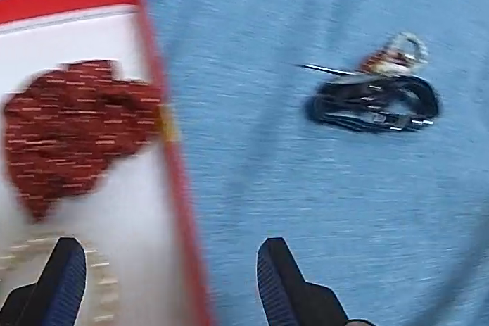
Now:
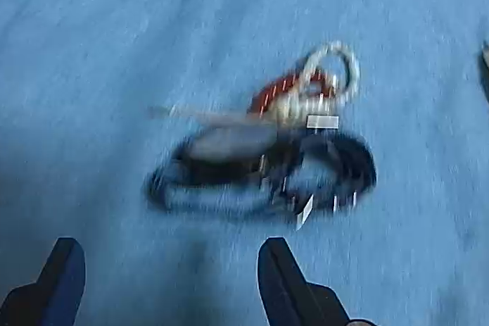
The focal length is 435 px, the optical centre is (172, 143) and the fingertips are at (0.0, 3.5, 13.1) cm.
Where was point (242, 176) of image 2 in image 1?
[359, 104]
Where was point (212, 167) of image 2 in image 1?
[341, 99]
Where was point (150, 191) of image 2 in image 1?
[307, 111]
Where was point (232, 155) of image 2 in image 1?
[352, 93]
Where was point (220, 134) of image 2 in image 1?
[344, 81]
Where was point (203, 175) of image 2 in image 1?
[337, 103]
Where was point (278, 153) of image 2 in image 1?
[380, 92]
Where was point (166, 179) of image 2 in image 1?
[316, 104]
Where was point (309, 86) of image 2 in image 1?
[394, 58]
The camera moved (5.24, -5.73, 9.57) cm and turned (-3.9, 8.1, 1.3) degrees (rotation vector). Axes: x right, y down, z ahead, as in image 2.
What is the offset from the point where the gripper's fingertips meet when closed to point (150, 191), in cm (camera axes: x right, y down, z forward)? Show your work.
In image 1: (307, 111)
Lens distortion: small
Corrected for the turn = (307, 111) rotated by (3.9, -8.1, -1.3) degrees = (242, 80)
Parallax in y = 80 - 191 = -111 px
Pixels from centre = 80 - 143 = -63 px
Depth = (focal length * move down - pixels from centre * move ahead) / parallax = (435 * (-5.73) - (-63) * 9.57) / (-111) = (-2492.55 - (-602.91)) / (-111) = -1889.64 / (-111) = 17.0 cm
Right of the camera = (x - centre x) * depth / focal length = (150 - 172) * 17.0 / 435 = -0.9 cm
Down from the camera = (y - centre y) * depth / focal length = (191 - 143) * 17.0 / 435 = 1.9 cm
Offset = (right, down, depth) - fingertips = (-0.9, 1.9, 17.0) - (0.0, 3.5, 13.1) = (-0.9, -1.6, 3.9) cm
Would the fingertips close on that exact spot? no
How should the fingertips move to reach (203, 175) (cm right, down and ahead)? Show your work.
In image 1: (337, 103)
Lens distortion: small
Corrected for the turn = (337, 103) rotated by (3.9, -8.1, -1.3) degrees = (270, 72)
Parallax in y = 72 - 175 = -103 px
Pixels from centre = 72 - 143 = -71 px
Depth = (focal length * move down - pixels from centre * move ahead) / parallax = (435 * (-5.73) - (-71) * 9.57) / (-103) = (-2492.55 - (-679.47)) / (-103) = -1813.08 / (-103) = 17.6 cm
Right of the camera = (x - centre x) * depth / focal length = (203 - 172) * 17.6 / 435 = 1.3 cm
Down from the camera = (y - centre y) * depth / focal length = (175 - 143) * 17.6 / 435 = 1.3 cm
Offset = (right, down, depth) - fingertips = (1.3, 1.3, 17.6) - (0.0, 3.5, 13.1) = (1.3, -2.2, 4.5) cm
Would the fingertips close on that exact spot? no
